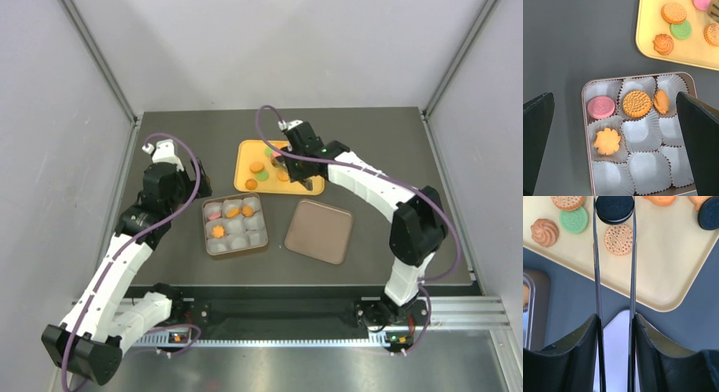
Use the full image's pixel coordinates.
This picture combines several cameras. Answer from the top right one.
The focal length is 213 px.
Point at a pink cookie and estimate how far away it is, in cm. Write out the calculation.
Position in the image: (601, 107)
Endpoints: (587, 107), (615, 107)
Apparent size = 615 - 587 = 28 px
Actual size ≈ 4.3 cm
Depth = focal length * actual size / apparent size = 213 * 4.3 / 28 = 32.7 cm
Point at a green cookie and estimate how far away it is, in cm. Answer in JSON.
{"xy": [681, 29], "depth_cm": 41.6}
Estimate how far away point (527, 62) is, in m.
0.352
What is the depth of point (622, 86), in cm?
36.1
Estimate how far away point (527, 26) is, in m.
0.363
